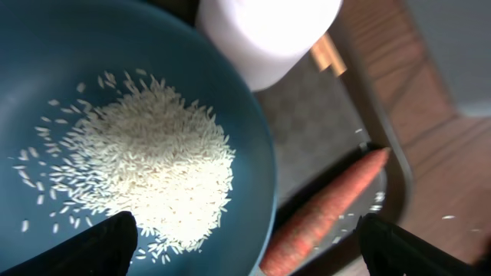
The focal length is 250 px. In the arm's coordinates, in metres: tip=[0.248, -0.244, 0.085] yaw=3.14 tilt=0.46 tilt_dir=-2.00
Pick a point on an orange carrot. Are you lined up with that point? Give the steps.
Orange carrot: pixel (299, 236)
Going straight down, the gripper lands at: (223, 182)
Gap right in the picture ~ 0.052 m
Gap up in the picture ~ -0.038 m
Picture right, in the arm's axes = (cos(yaw), sin(yaw)) = (cos(3.14), sin(3.14)) = (-1.000, 0.002)
Picture up, in the arm's axes = (-sin(yaw), cos(yaw)) = (-0.002, -1.000)
Move = gap right * picture right + gap up * picture up = 0.052 * (-1.000, 0.002) + (-0.038) * (-0.002, -1.000) = (-0.052, 0.038) m
New position = tip + move = (0.248, -0.244) + (-0.052, 0.038) = (0.196, -0.206) m
Length of the move = sqrt((-0.052)**2 + 0.038**2) = 0.064 m
Lined up (within 0.02 m)? 0.064 >= 0.02, so no
